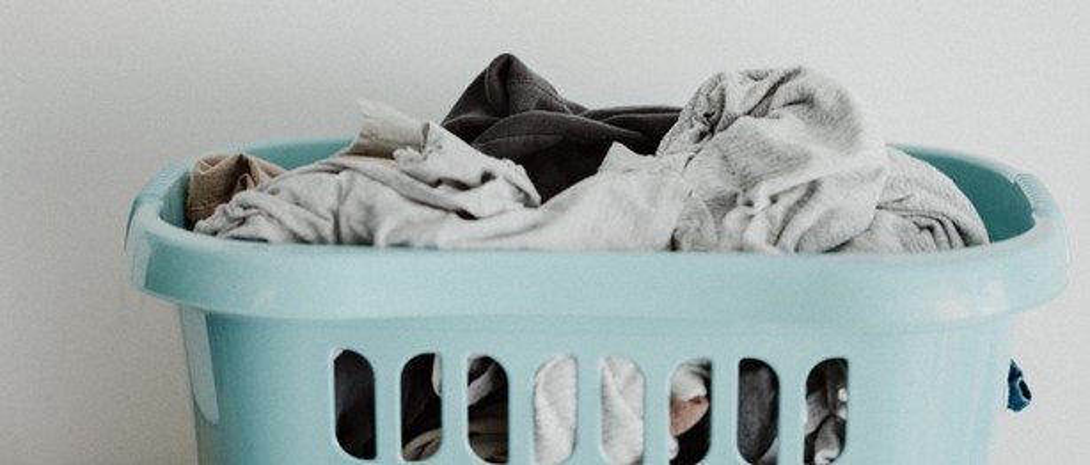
> Please tell me the depth of the beige fabric at (224,181) as seen from the camera. Roughly is fine.
1.6 m
> Calculate the distance from the dark gray garment at (547,125) to the light gray knit fabric at (780,160). Roughly is fine.
0.2 m
> Give an estimate of the distance between the point at (634,373) and the beige fabric at (224,181). Roughly is fine.
0.4 m
> depth of the dark gray garment
Roughly is fine.
1.5 m
> What's the distance to the light gray knit fabric at (780,160) from the camera position? Roughly is fine.
1.4 m
> How much distance separates the camera from the point at (130,313)? Roughly is fine.
1.9 m
